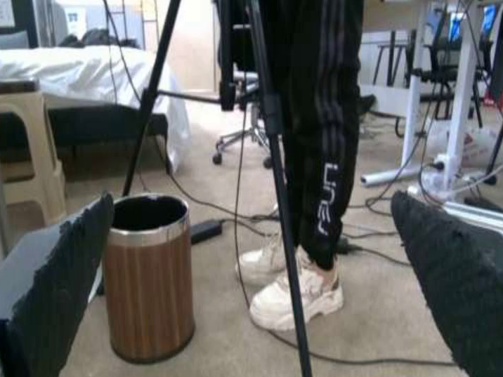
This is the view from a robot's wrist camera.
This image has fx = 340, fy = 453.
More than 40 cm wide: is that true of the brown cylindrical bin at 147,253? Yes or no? No
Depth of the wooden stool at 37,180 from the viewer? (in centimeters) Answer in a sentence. The wooden stool at 37,180 lies at roughly 147.5 cm from the camera.
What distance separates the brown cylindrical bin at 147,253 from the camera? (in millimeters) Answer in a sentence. The z-distance from the camera to the brown cylindrical bin at 147,253 is 734 mm.
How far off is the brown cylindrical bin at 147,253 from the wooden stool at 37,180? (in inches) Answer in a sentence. Measured point to point, the wooden stool at 37,180 and the brown cylindrical bin at 147,253 are 39.1 in apart.
